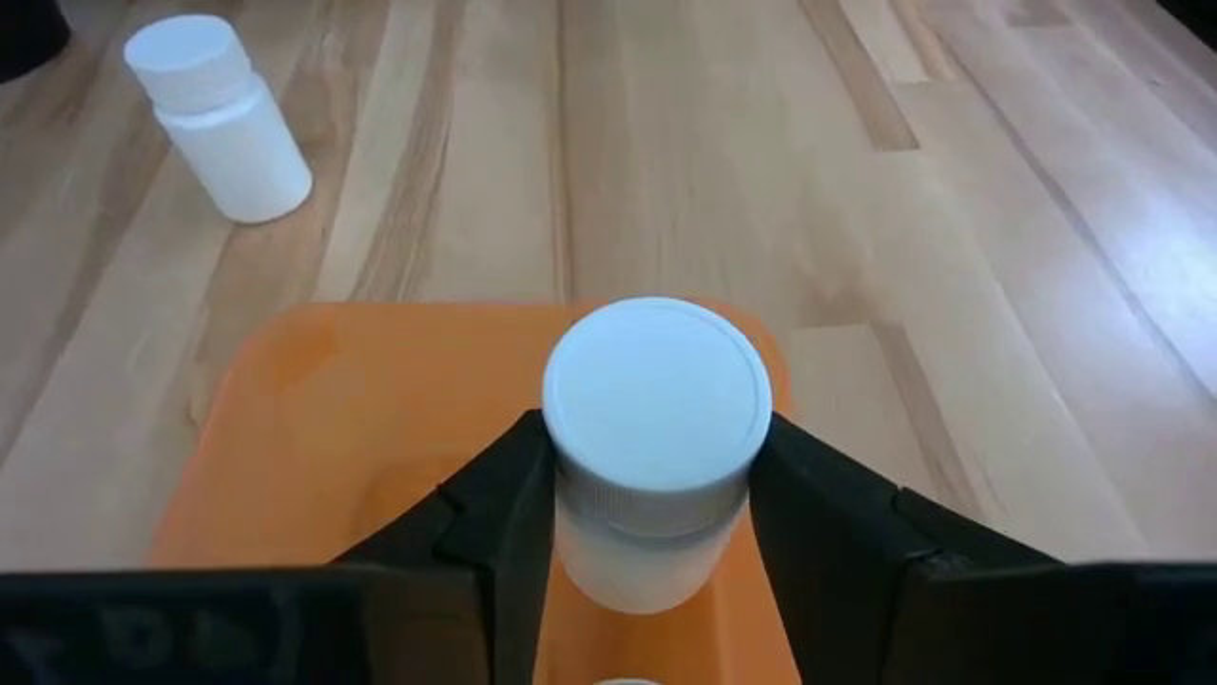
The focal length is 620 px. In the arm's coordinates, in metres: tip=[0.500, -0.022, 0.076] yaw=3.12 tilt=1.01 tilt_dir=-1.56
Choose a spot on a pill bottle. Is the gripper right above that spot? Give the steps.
Pill bottle: at (655, 448)
Spot straight below the gripper: (663, 448)
Error right in the picture ≈ -0.002 m
Error up in the picture ≈ -0.010 m
Picture right, in the arm's axes = (cos(yaw), sin(yaw)) = (cos(3.12), sin(3.12)) = (-1.000, 0.022)
Picture up, in the arm's axes = (-sin(yaw), cos(yaw)) = (-0.022, -1.000)
Move = error right × picture right + error up × picture up = -0.002 × (-1.000, 0.022) + (-0.010) × (-0.022, -1.000) = (0.002, 0.010) m
New position = tip + move = (0.500, -0.022) + (0.002, 0.010) = (0.502, -0.012) m
Distance to move = √(0.002² + 0.010²) = 0.010 m
Lined up (within 0.02 m)? 0.010 < 0.02, so yes
